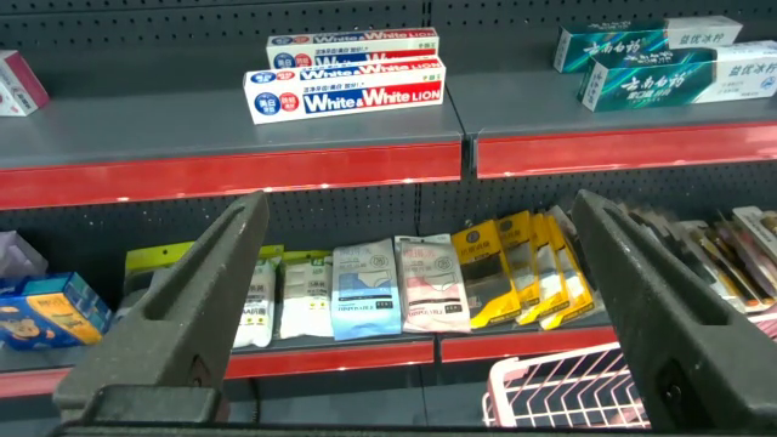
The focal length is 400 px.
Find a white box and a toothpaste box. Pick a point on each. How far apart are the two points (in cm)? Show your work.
White box: at (22, 92), depth ≈ 44.8 cm
Toothpaste box: at (344, 47), depth ≈ 47.9 cm
Gap in the image plane ≈ 36.2 cm
Depth gap = 47.9 − 44.8 = 3.1 cm
Straight-line distance = √(gap in the image plane² + depth gap²) = √(36.2² + 3.1²) = 36.3 cm
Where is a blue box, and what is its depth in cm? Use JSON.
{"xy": [55, 313], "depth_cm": 64.3}
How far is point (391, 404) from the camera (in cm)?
99.3
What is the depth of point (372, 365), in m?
0.702
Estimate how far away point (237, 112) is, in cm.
44.0
